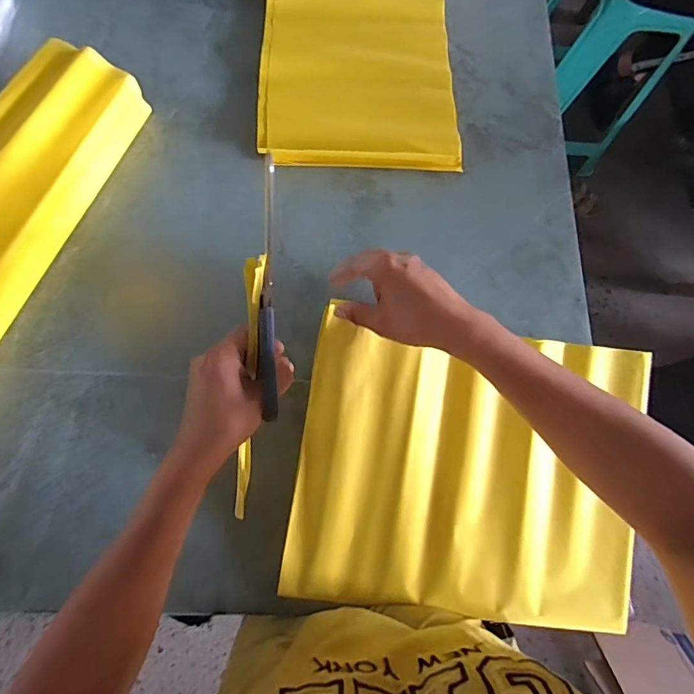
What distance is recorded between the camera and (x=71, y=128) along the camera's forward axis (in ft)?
1.58

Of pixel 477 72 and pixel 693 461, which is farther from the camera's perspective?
pixel 477 72

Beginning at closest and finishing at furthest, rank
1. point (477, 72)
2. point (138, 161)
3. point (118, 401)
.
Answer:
point (118, 401)
point (138, 161)
point (477, 72)

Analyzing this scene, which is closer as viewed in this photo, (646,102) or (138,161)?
(138,161)

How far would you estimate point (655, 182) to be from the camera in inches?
58.09

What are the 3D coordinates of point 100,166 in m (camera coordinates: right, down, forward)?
(-0.299, -0.219, 0.510)

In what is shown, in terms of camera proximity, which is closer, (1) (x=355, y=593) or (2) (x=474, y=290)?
(1) (x=355, y=593)

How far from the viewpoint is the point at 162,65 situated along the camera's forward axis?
1.918ft

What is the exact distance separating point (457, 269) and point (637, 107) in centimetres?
137.9

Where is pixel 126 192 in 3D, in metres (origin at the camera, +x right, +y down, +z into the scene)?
(-0.273, -0.192, 0.525)

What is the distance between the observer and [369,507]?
0.44 metres

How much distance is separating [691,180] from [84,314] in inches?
72.49

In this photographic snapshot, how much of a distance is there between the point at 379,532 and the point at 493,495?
0.393 feet

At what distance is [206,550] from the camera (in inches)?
17.45

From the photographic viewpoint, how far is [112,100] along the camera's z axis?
498 millimetres

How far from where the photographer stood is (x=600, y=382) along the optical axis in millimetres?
466

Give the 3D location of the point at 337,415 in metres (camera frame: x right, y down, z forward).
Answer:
(-0.010, 0.066, 0.430)

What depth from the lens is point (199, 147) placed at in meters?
0.55

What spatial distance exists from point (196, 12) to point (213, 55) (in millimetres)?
84

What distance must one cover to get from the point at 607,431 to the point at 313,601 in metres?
0.32

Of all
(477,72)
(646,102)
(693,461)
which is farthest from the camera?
(646,102)

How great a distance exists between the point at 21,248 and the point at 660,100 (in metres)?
1.79

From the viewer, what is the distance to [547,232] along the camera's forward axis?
1.906 feet
